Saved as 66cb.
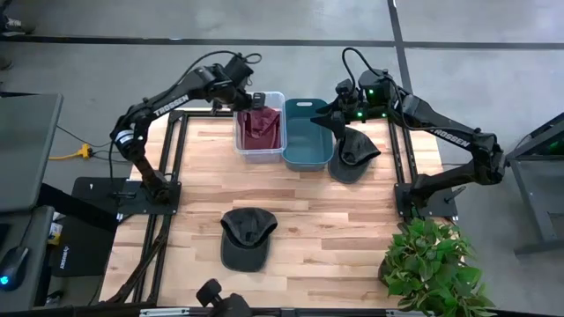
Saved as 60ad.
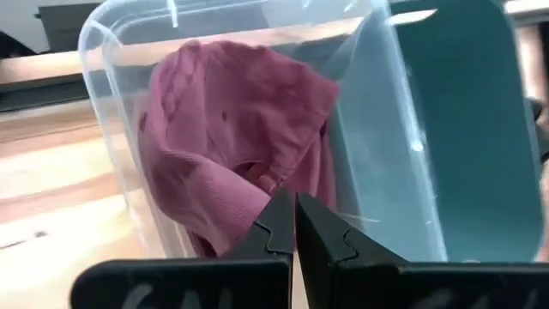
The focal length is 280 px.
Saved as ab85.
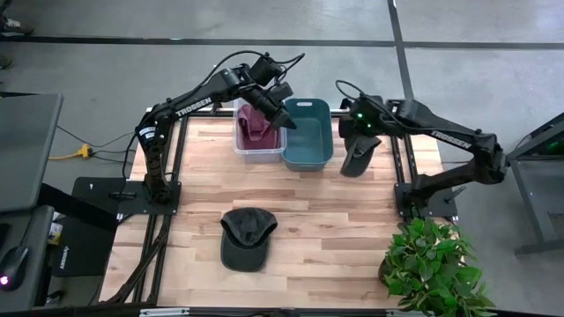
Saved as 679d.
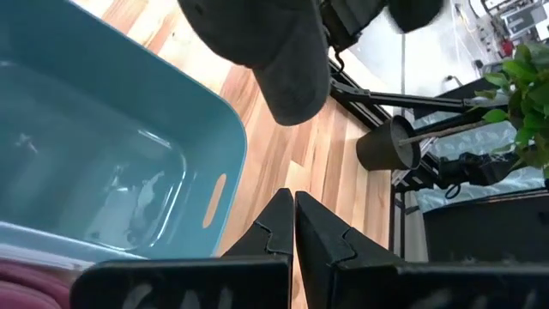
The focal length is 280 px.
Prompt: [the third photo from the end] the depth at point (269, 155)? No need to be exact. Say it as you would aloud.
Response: twenty-five centimetres

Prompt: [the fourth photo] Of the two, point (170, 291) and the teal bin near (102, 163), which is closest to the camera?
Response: point (170, 291)

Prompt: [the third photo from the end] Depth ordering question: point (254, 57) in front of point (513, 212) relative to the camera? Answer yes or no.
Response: yes

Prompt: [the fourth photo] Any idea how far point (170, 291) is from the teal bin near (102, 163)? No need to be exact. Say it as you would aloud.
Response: thirty-three centimetres

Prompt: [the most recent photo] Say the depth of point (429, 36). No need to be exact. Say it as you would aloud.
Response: three hundred seventy-nine centimetres

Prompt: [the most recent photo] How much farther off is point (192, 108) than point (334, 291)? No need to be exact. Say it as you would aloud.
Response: twenty-five centimetres

